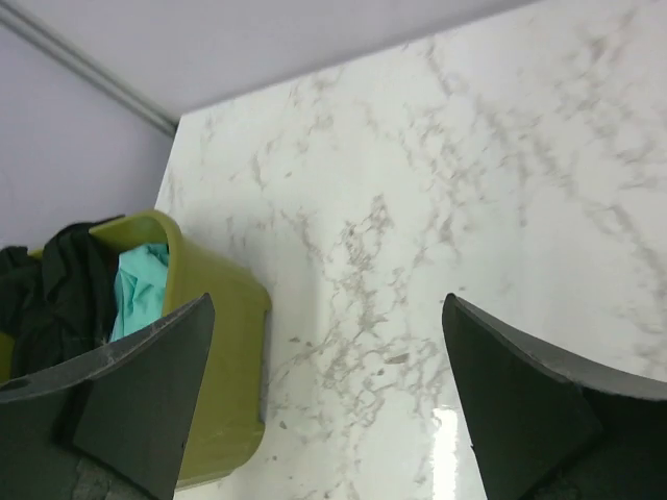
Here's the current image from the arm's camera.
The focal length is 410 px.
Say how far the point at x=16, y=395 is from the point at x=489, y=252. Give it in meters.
0.379 m
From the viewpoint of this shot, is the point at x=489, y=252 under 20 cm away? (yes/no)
no
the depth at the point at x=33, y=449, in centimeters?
6.1 cm
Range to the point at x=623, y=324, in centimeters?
31.5 cm
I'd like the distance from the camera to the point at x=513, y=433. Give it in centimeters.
9.3 cm
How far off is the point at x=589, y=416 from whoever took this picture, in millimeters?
65 mm
